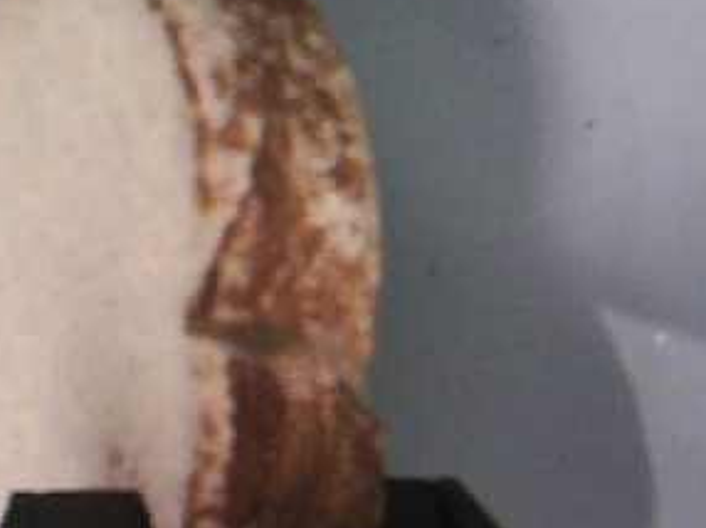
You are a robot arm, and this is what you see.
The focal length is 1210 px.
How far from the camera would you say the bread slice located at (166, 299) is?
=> 10.6 cm.
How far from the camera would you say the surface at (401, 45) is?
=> 15.4 cm.
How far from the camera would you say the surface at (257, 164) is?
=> 10.1 cm.
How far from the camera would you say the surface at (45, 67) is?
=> 13.3 cm.
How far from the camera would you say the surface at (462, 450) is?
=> 14.5 cm.
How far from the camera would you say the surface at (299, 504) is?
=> 9.9 cm.
